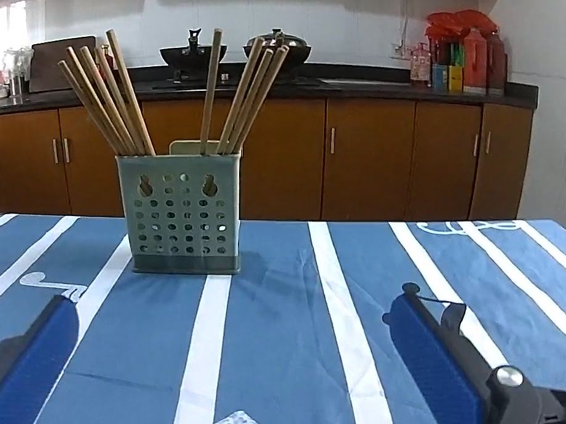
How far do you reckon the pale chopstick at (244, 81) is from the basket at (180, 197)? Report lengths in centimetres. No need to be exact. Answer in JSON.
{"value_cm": 14}

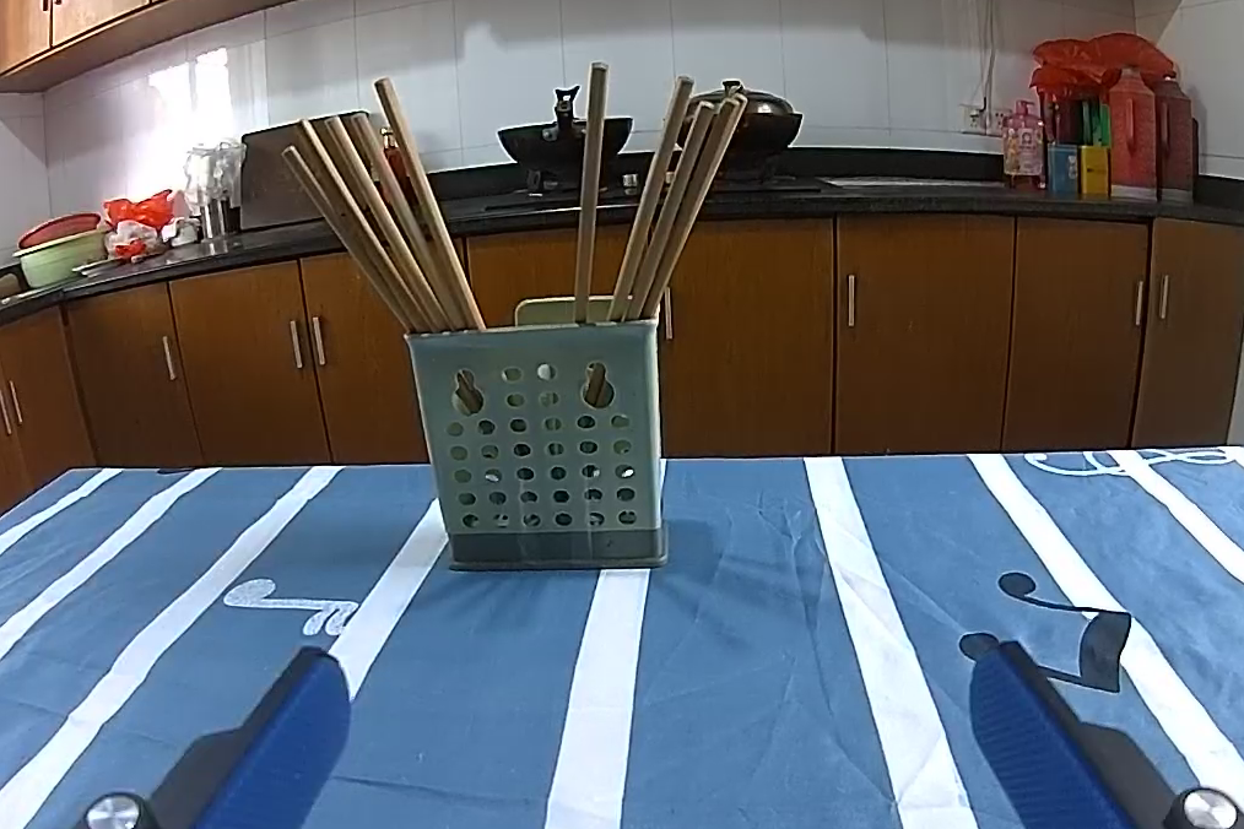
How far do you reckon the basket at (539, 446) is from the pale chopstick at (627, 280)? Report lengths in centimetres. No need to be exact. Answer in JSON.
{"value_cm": 10}

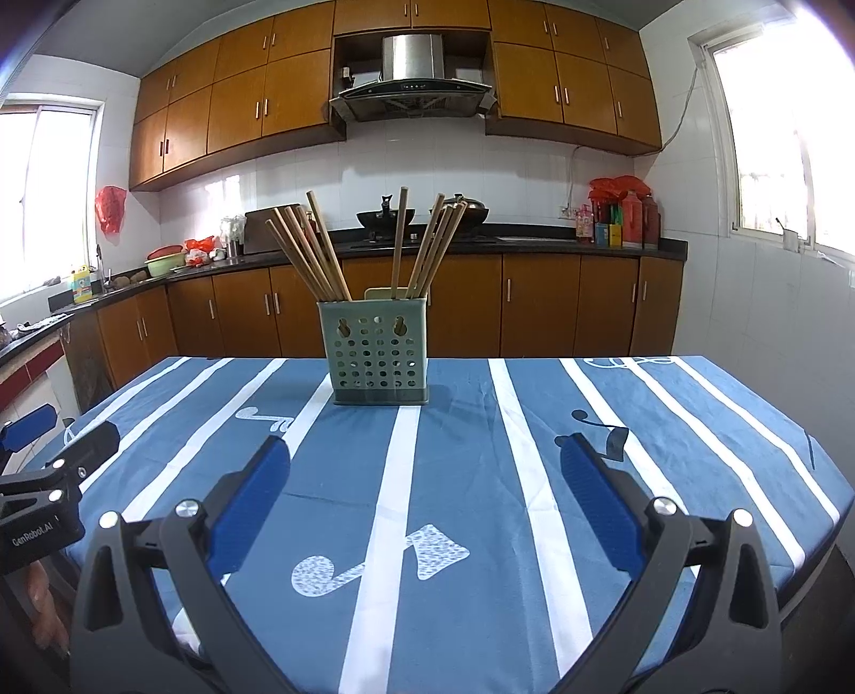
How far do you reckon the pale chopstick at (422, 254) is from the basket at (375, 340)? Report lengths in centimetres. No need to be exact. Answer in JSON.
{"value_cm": 12}

